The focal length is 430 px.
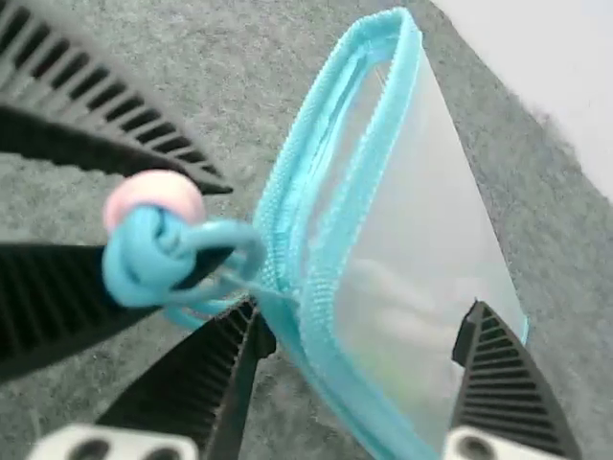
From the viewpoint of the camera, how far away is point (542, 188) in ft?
1.252

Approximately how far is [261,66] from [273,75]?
0.011 metres

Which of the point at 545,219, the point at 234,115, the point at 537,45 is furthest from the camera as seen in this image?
the point at 537,45

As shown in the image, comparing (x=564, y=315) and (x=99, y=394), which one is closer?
(x=99, y=394)

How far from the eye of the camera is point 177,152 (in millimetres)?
114

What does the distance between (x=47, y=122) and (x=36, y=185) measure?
0.183m

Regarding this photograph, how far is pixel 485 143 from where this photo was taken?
387 millimetres

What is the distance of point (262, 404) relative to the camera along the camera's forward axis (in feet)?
0.714

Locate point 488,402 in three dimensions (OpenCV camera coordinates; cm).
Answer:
(3.4, 3.3, 8.4)

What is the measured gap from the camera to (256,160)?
0.286 meters

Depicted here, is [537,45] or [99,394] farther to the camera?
[537,45]

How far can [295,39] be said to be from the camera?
1.168ft

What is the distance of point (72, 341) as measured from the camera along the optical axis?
84 mm

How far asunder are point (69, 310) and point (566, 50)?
518mm

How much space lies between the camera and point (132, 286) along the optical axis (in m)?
0.084

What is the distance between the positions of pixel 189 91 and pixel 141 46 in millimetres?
47

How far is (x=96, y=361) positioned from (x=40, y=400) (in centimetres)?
2.7

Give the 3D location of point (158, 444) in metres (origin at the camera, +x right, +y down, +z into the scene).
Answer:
(-0.025, 0.035, 0.071)

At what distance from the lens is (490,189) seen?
14.20 inches

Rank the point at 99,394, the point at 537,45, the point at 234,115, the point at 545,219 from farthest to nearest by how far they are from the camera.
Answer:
the point at 537,45
the point at 545,219
the point at 234,115
the point at 99,394

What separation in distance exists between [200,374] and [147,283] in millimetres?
25

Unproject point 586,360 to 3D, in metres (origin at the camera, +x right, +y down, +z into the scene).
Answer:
(0.191, 0.092, 0.305)

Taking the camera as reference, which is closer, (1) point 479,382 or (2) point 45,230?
(1) point 479,382
